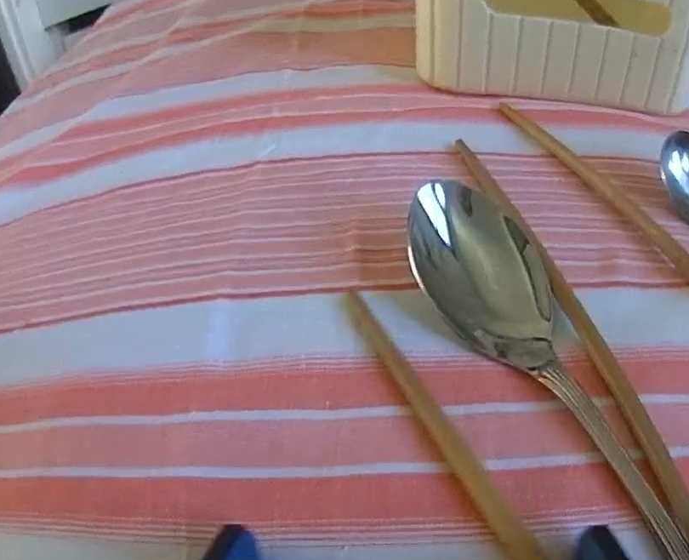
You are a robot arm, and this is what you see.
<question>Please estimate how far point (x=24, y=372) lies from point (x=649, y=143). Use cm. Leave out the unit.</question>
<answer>28.8</answer>
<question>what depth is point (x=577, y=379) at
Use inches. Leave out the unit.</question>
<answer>5.3</answer>
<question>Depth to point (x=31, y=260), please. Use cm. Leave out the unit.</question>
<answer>21.2</answer>
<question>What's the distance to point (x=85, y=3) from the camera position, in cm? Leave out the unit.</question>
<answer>62.9</answer>
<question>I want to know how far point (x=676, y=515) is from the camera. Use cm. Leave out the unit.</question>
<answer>10.1</answer>
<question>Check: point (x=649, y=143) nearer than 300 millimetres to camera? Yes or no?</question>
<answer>Yes.</answer>
